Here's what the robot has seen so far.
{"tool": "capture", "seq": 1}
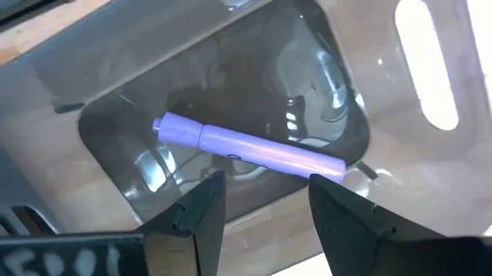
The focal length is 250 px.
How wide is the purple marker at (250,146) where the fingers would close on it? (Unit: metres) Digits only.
0.017
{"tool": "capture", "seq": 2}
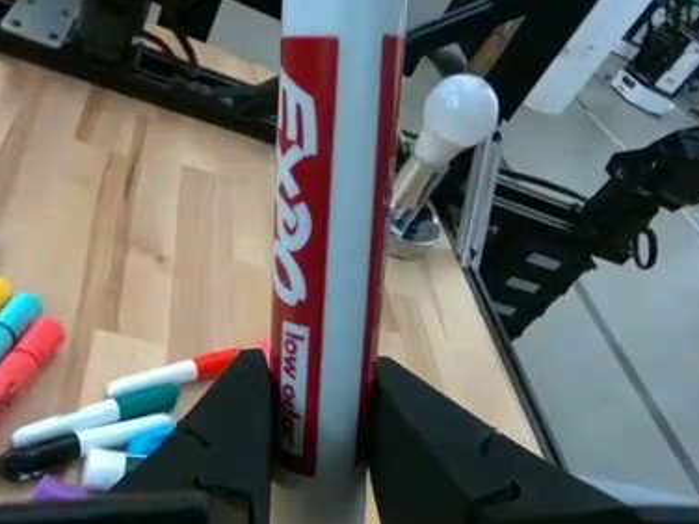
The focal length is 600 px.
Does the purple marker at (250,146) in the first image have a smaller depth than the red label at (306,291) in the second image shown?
Nope.
